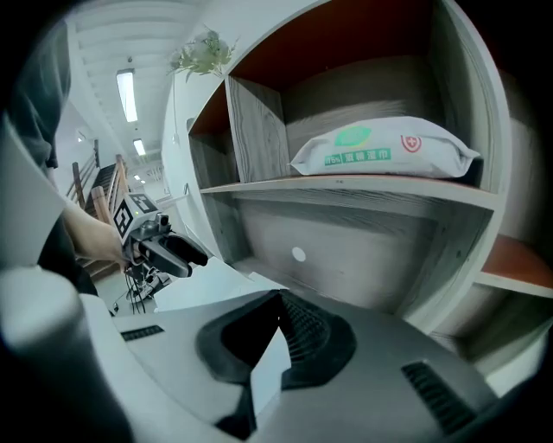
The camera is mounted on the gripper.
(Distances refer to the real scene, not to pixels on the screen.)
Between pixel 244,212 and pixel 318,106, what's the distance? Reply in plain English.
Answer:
About 420mm, straight-line.
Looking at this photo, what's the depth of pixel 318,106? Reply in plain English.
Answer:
It's roughly 197mm from the lens.
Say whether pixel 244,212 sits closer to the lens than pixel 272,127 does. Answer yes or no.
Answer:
No
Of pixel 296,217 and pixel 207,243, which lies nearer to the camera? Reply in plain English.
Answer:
Pixel 296,217, it seems.
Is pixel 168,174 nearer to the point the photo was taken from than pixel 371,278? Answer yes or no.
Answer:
No
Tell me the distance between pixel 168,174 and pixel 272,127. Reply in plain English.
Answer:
approx 3636mm
